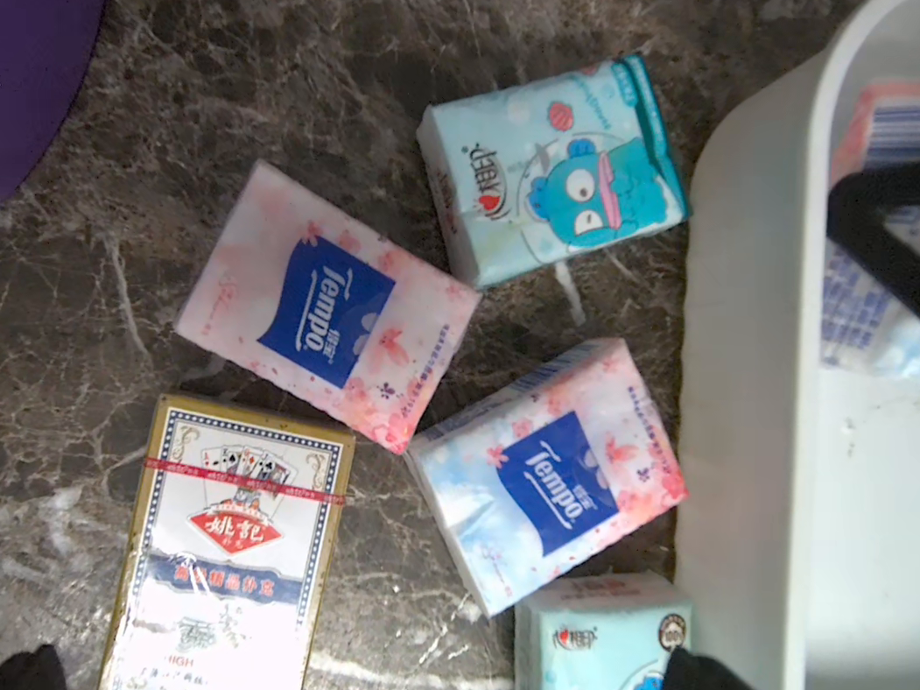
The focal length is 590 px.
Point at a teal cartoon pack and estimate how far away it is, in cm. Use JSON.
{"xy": [551, 170], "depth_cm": 17.4}
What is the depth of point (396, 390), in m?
0.168
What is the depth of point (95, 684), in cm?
18.6
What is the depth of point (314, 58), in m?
0.192
